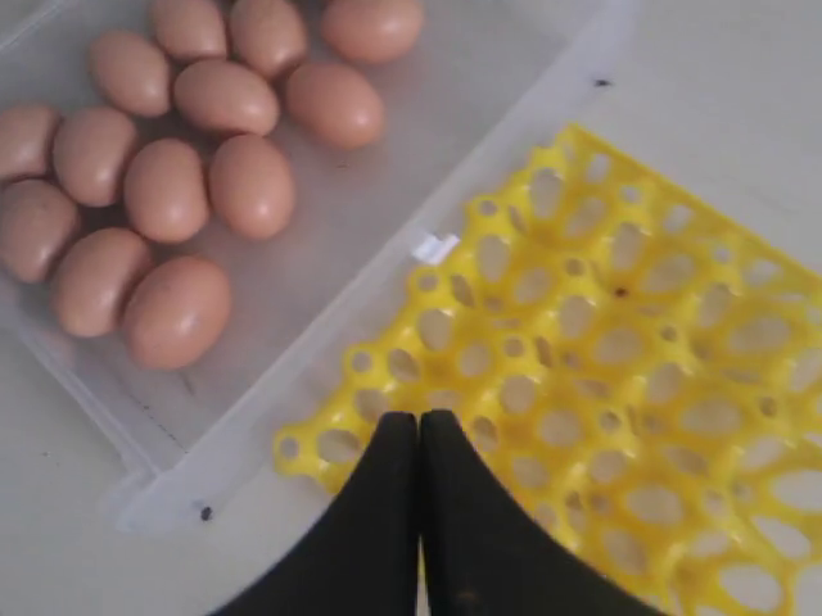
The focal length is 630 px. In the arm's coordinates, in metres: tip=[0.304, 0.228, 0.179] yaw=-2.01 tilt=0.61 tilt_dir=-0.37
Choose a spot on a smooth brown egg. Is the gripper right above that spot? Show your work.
Smooth brown egg: at (95, 141)
Where the gripper would land: (423, 453)
Gap right in the image ~ -0.165 m
Gap up in the image ~ 0.150 m
Image right, in the arm's axes = (cos(yaw), sin(yaw)) = (cos(-2.01), sin(-2.01)) = (-0.425, -0.905)
Image up, in the arm's axes = (-sin(yaw), cos(yaw)) = (0.905, -0.425)
Move = gap right * image right + gap up * image up = -0.165 * (-0.425, -0.905) + 0.150 * (0.905, -0.425) = (0.206, 0.086) m
Target = tip + move = (0.304, 0.228) + (0.206, 0.086) = (0.510, 0.314) m
Distance to move = sqrt(0.206**2 + 0.086**2) = 0.223 m
Lined up (within 0.02 m)? 0.223 >= 0.02, so no
